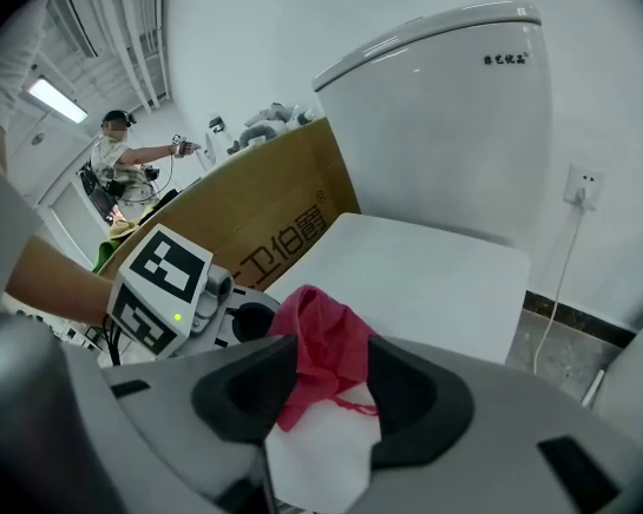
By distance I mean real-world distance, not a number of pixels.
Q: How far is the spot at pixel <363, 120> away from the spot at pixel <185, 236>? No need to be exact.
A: Roughly 15in.
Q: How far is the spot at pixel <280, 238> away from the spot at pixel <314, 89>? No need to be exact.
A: Roughly 13in.
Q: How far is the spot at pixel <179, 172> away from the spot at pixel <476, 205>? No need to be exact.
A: Roughly 154in.
